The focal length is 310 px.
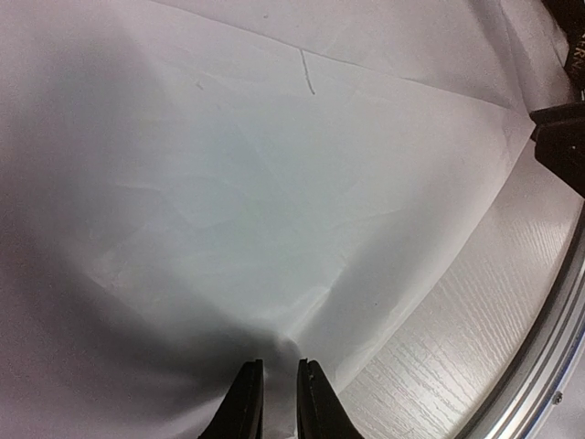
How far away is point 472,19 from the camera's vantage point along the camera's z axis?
129 mm

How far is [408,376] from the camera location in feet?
0.379

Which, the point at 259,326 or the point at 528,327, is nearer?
the point at 259,326

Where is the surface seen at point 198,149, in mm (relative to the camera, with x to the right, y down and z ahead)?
(-26, -19, 89)

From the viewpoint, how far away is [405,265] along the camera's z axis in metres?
0.112

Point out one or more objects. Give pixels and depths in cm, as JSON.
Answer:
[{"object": "paper", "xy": [273, 183], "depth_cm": 9.6}]

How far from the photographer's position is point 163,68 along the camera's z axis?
0.278 feet

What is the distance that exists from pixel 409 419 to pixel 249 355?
0.090 meters

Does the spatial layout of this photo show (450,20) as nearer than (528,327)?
Yes

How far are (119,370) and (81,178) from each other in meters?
0.062

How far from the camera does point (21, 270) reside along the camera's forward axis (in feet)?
0.237

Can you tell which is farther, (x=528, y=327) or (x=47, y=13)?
(x=528, y=327)

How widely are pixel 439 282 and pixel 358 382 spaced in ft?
0.174

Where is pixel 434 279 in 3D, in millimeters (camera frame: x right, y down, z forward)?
(62, 27, 117)

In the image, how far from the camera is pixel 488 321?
13.2cm

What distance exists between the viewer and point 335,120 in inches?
4.04

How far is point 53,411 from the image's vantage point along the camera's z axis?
0.238 feet

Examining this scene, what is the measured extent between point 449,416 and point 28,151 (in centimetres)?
21.9
